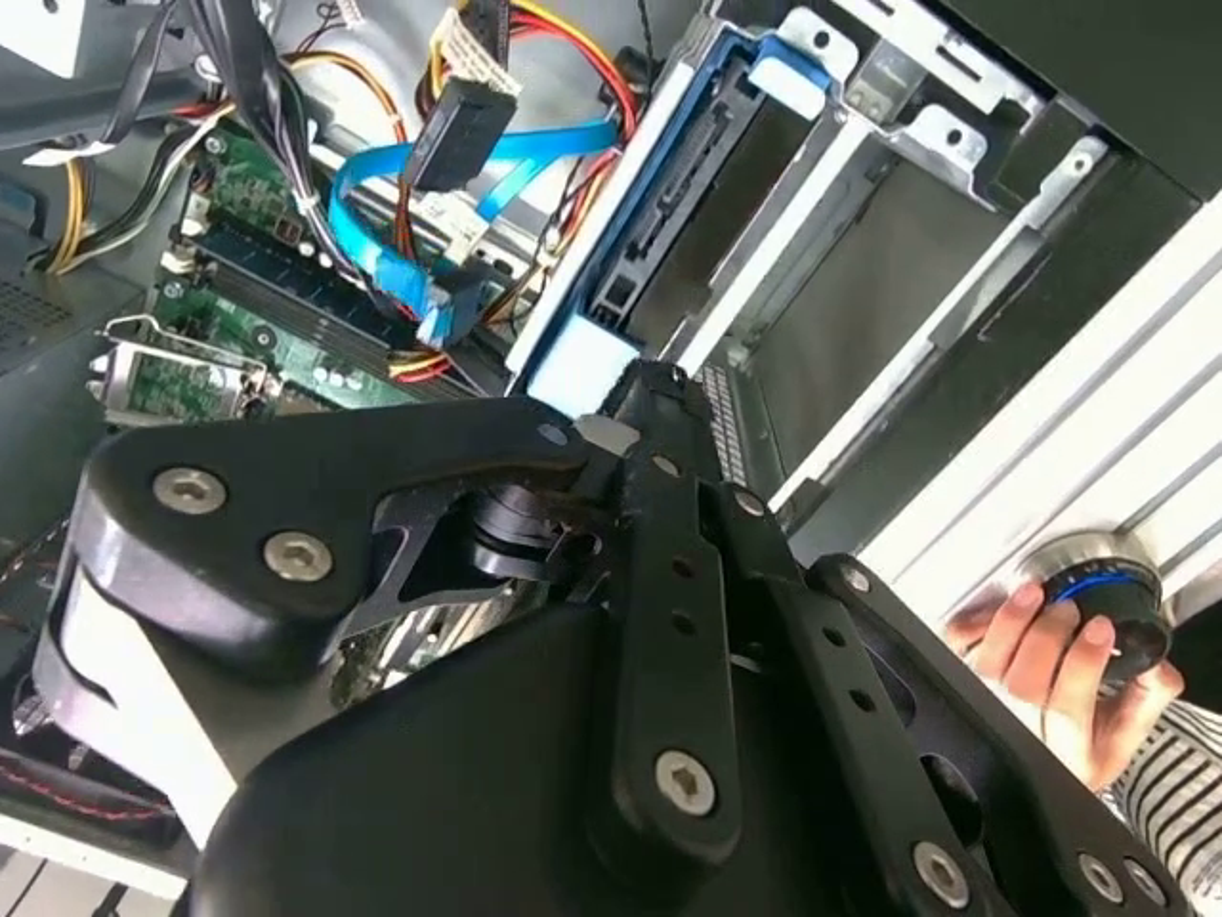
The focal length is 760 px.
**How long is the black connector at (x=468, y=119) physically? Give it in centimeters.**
roughly 2.4 cm

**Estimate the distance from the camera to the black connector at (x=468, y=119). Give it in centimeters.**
roughly 14.6 cm

